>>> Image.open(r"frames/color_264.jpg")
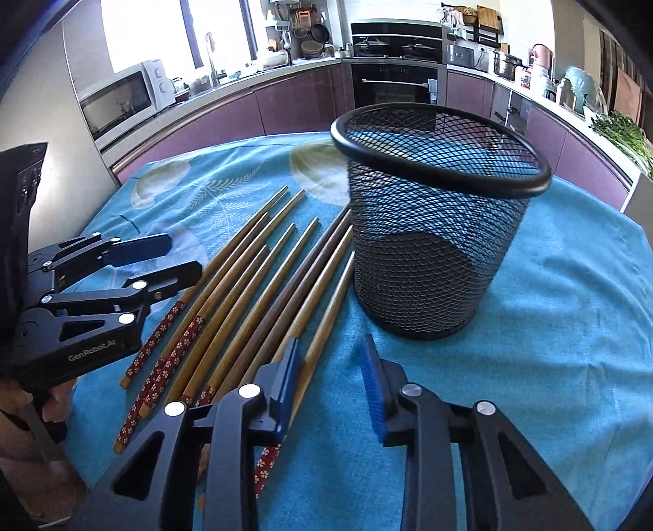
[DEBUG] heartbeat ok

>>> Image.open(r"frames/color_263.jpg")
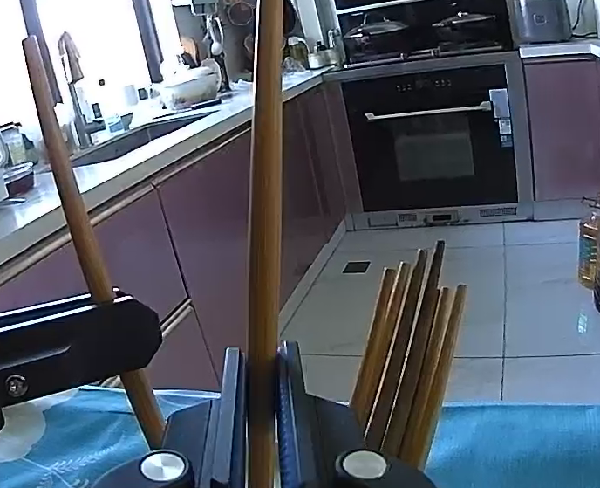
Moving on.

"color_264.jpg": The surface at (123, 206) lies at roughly 29.0 centimeters from the camera.
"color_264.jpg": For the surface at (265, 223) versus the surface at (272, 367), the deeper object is the surface at (265, 223).
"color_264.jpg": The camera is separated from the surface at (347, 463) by 9.0 centimeters.
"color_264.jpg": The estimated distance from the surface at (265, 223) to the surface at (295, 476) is 17.8 centimeters.
